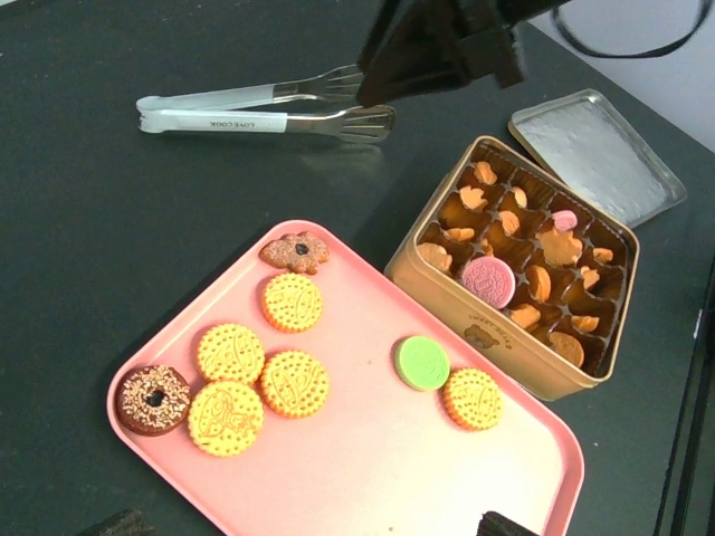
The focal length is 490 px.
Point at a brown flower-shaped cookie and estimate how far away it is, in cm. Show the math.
Pixel: (298, 251)
Edges: (269, 243), (327, 259)
Apparent size = √((327 − 269)² + (259 − 243)²) = 60 px
Physical size ≈ 4.9 cm
Depth = focal length × physical size / apparent size = 490 × 4.9 / 60 = 40.0 cm
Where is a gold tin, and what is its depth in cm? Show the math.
Pixel: (515, 346)
Edges: (427, 204), (619, 337)
Apparent size = √((619 − 427)² + (337 − 204)²) = 234 px
Physical size ≈ 18.7 cm
Depth = focal length × physical size / apparent size = 490 × 18.7 / 234 = 39.2 cm
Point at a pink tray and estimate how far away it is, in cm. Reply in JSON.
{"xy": [371, 468], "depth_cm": 33.1}
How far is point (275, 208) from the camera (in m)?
0.418
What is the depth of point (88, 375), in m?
0.312
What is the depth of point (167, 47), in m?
0.477
